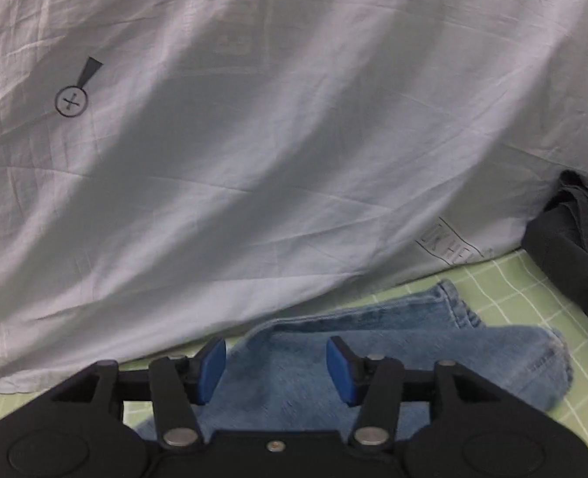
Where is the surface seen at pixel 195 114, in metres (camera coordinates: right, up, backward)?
(-0.073, 0.095, -0.227)

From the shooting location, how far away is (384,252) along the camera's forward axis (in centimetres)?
29.6

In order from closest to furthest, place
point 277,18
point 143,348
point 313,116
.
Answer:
1. point 277,18
2. point 313,116
3. point 143,348

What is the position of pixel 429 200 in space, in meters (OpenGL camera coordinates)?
(0.123, 0.036, -0.277)

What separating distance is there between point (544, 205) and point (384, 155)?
0.732 ft

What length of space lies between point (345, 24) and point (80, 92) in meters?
0.206

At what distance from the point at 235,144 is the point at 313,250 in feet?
0.383

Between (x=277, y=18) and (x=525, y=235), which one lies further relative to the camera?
(x=525, y=235)

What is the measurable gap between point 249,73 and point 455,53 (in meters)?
0.172

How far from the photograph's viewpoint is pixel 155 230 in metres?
0.267

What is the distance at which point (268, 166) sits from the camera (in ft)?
0.841

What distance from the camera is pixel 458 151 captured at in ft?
0.838

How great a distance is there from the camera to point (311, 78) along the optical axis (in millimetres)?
227

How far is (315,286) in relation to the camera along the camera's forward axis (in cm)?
29.9

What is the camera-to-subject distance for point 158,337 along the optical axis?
29.8 cm

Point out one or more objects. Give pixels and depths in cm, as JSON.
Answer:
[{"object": "green grid mat", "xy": [534, 291], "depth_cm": 28.2}]

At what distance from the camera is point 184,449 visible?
4.8 cm

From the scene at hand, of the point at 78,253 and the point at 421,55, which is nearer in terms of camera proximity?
the point at 421,55
